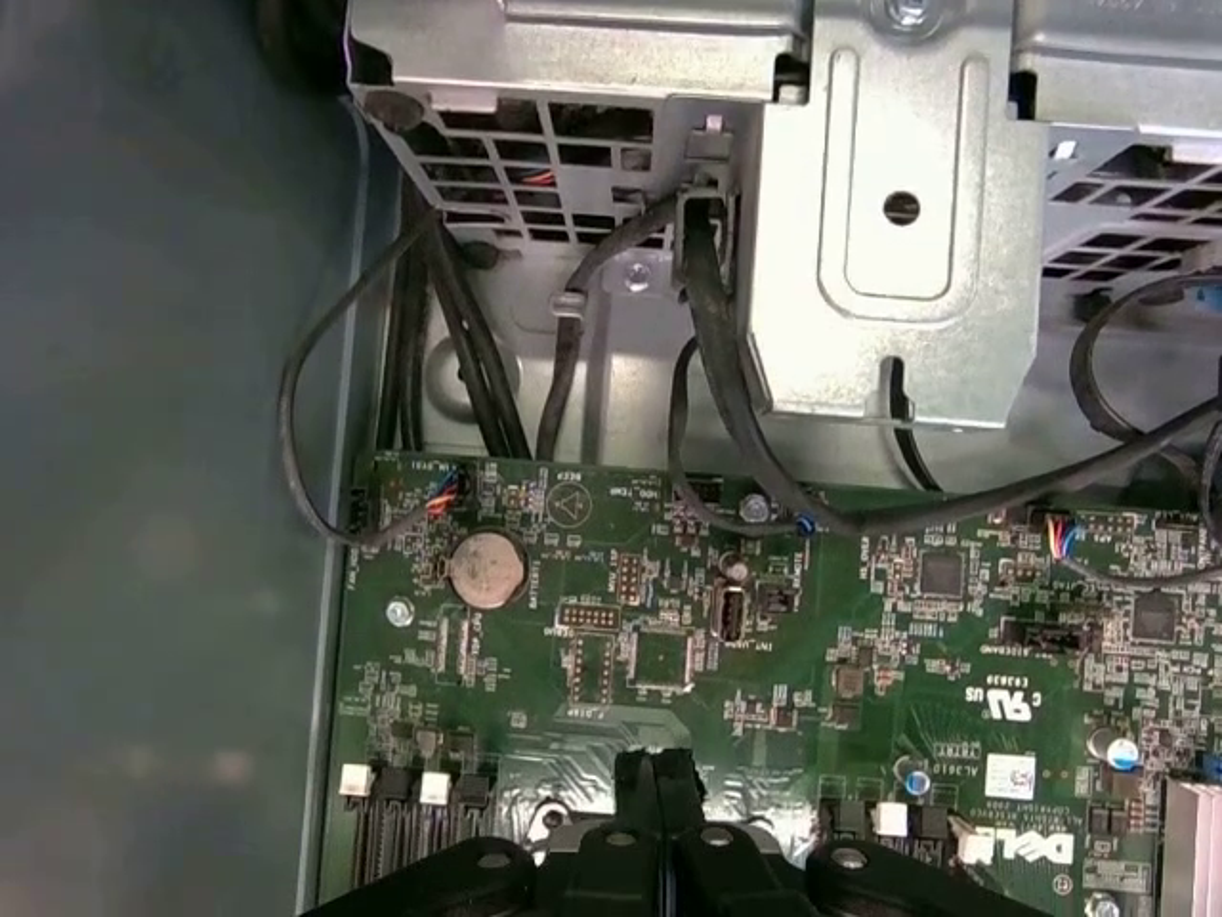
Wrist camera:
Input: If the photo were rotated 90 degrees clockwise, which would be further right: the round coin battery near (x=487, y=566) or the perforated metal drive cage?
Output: the perforated metal drive cage
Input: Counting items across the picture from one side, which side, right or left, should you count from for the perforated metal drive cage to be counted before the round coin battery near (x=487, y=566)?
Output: right
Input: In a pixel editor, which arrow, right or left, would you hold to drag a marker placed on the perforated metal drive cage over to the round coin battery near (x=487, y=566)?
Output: left
